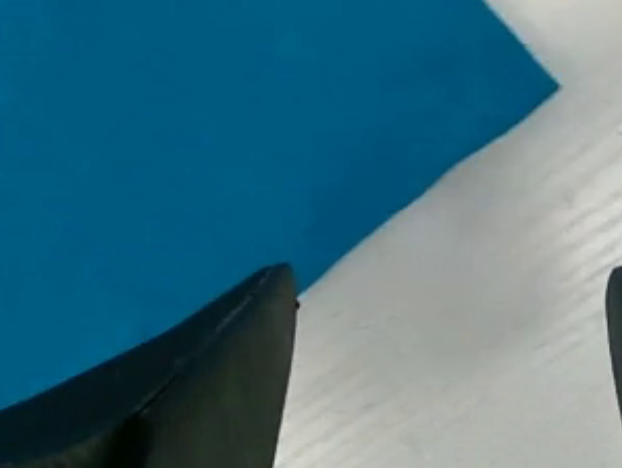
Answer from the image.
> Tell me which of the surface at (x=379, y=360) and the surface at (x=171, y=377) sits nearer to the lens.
It looks like the surface at (x=171, y=377) is nearer.
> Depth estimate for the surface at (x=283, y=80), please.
Maybe 21.2 cm.
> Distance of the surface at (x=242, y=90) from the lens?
The depth is 21.4 cm.
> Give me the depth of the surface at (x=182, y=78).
21.6 cm from the camera.
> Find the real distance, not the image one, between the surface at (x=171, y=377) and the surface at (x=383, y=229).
I get 12.4 cm.
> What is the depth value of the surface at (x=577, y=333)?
That's 21.4 cm.
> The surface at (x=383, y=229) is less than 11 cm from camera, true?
No.
